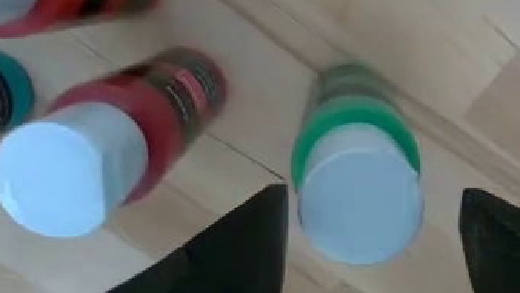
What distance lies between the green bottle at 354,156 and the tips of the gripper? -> 1.3 cm
